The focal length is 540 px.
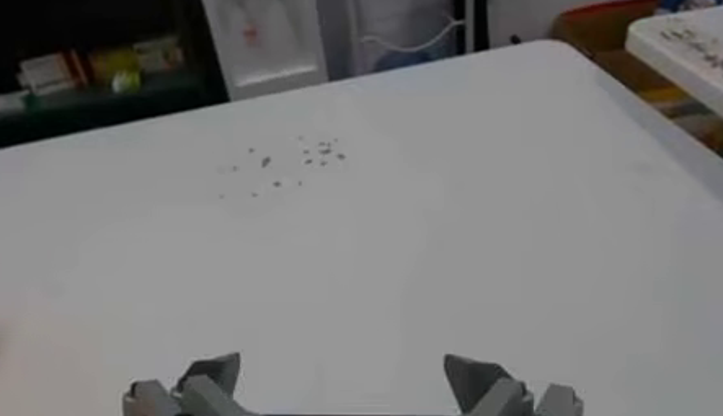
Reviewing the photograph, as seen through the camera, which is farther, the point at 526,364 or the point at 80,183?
the point at 80,183

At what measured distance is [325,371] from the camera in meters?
0.296

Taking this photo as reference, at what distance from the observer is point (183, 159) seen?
1.690 ft

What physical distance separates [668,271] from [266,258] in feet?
0.834

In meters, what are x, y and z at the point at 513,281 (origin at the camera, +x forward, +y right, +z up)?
(0.336, 0.093, -0.046)

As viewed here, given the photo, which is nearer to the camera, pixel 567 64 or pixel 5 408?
pixel 5 408

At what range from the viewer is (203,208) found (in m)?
0.442

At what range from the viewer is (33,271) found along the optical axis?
1.308 feet

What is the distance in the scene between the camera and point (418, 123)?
512 mm

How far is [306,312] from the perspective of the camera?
334 millimetres

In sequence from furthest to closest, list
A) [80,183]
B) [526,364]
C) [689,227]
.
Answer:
[80,183] → [689,227] → [526,364]

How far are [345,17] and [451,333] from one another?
169.1 cm

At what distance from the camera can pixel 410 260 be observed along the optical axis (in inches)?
14.23

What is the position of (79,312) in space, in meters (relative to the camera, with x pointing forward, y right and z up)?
(0.356, -0.199, -0.073)

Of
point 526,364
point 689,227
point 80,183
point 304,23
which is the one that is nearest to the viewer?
point 526,364

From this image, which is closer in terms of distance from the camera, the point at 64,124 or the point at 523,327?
the point at 523,327

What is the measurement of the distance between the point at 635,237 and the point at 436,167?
156 millimetres

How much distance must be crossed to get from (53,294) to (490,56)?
49.1cm

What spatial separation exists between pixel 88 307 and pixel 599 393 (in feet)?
1.061

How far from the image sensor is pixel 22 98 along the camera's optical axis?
1.633 metres

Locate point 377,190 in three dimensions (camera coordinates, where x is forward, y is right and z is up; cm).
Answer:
(43.1, 1.2, 1.4)

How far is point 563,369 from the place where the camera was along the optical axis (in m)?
0.282

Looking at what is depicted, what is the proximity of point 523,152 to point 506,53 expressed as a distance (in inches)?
8.01
